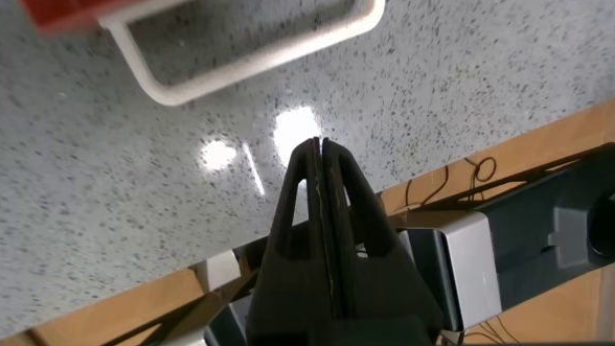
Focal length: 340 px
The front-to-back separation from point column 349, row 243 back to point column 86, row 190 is 141 mm.
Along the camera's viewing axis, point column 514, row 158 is 383 mm out.
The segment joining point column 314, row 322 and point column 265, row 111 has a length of 189 mm.
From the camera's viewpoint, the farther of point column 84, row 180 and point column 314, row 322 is point column 84, row 180.
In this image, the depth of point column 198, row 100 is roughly 220 mm.
